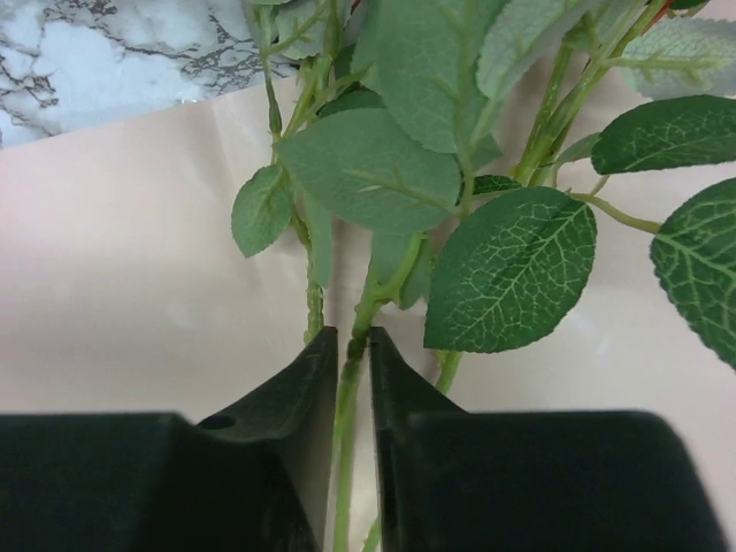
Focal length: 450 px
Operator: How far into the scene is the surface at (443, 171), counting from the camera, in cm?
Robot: About 10.3 cm.
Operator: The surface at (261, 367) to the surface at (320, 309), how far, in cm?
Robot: About 4.2 cm.
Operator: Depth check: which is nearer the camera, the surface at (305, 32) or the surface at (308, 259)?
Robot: The surface at (305, 32).
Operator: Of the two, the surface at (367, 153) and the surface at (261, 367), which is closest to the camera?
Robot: The surface at (367, 153).
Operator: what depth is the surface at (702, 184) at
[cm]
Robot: About 14.7 cm.
